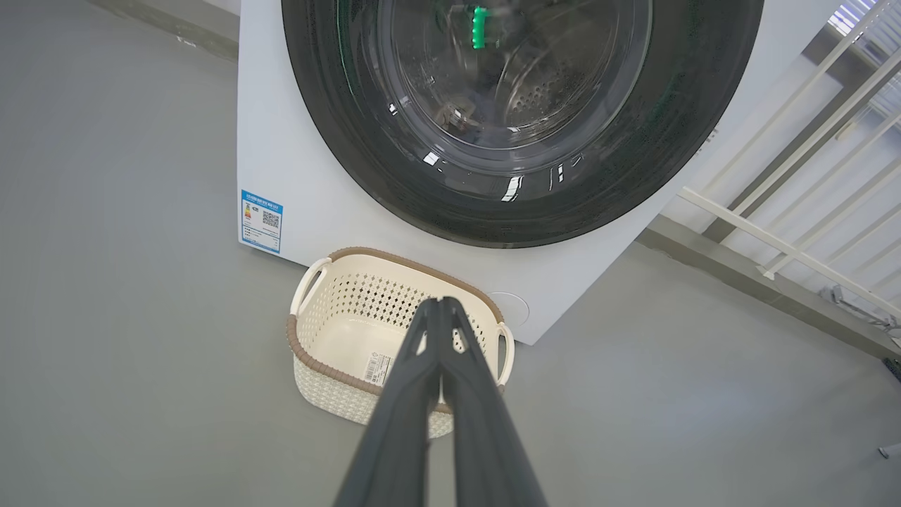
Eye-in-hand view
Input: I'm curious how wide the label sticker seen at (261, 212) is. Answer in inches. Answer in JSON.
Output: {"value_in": 2.5}
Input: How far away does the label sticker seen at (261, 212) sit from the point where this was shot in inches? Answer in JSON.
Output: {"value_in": 20.8}
